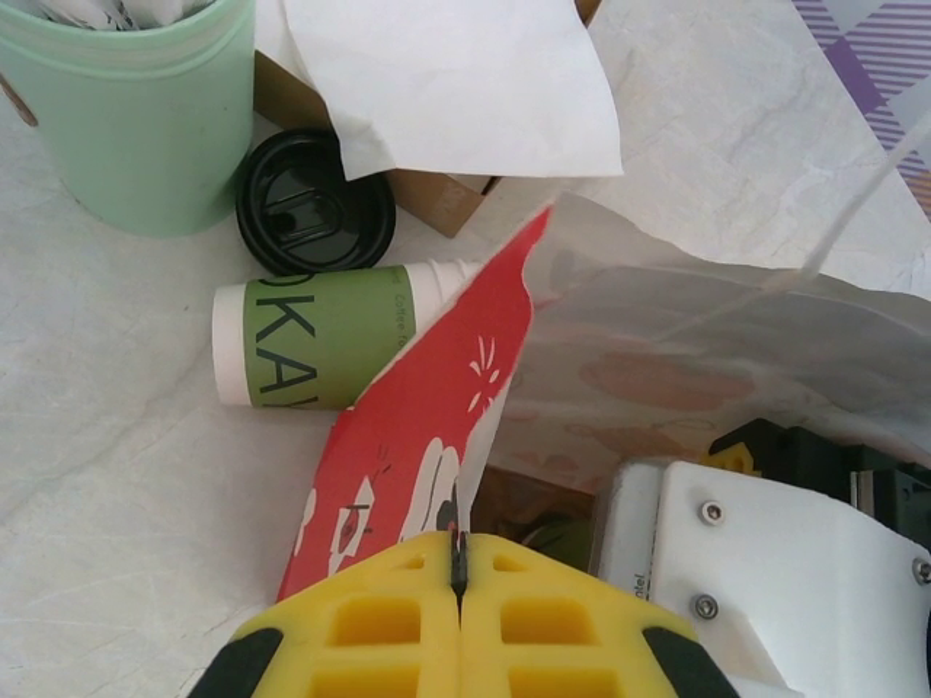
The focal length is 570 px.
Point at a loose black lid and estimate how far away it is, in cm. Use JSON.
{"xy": [316, 198], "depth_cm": 33.7}
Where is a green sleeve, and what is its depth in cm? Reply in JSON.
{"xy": [328, 345], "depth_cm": 26.9}
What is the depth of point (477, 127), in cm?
34.5
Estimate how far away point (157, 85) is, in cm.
21.3
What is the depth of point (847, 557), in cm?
12.1
